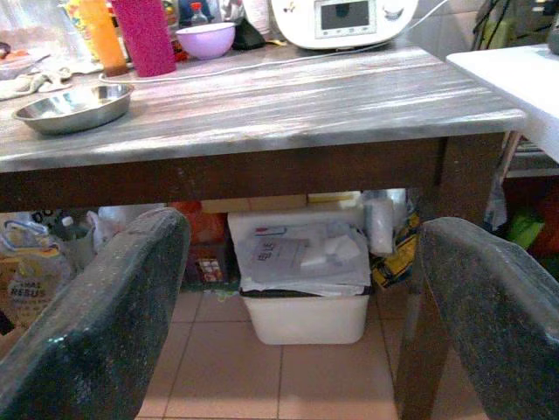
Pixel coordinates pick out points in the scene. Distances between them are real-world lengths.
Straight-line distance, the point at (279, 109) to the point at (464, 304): 15 inches.
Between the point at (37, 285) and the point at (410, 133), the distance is 44 inches.
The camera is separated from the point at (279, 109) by 17 inches.
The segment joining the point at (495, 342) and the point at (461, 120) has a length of 13 inches.
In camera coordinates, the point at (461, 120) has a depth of 13 inches.
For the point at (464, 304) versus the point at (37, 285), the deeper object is the point at (37, 285).
